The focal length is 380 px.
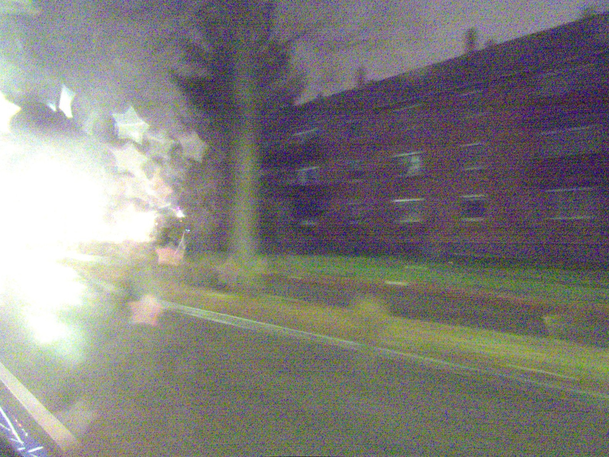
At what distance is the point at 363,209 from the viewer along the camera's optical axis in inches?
990

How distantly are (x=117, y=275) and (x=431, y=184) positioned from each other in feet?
55.6

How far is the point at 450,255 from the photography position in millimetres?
20271

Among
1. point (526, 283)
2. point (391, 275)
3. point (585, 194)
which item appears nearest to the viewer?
point (526, 283)

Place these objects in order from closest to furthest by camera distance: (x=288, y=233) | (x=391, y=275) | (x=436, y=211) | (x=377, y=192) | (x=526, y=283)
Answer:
1. (x=526, y=283)
2. (x=391, y=275)
3. (x=436, y=211)
4. (x=377, y=192)
5. (x=288, y=233)

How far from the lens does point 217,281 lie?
38.9 feet

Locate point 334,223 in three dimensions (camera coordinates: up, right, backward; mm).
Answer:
(327, 2120, -26747)

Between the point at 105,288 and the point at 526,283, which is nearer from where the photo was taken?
the point at 526,283

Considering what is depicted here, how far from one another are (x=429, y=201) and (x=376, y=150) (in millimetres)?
4868

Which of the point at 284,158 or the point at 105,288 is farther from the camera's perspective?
the point at 284,158

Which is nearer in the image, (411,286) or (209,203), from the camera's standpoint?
(411,286)

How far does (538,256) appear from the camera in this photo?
18.6 metres

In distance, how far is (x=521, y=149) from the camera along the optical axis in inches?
749

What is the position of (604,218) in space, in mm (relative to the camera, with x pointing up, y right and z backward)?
(435, 13349, -16848)

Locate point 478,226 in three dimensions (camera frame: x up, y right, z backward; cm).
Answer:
(9, 935, -2039)

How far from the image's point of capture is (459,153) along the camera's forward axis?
21.0 metres

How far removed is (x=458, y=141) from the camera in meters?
21.1

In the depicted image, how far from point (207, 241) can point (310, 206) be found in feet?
20.6

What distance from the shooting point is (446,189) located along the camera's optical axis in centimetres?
2147

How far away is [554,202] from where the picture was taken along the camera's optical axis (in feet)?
59.7

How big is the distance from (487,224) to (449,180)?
3.11 m

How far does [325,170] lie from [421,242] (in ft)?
28.4

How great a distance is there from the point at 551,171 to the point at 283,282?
1394cm
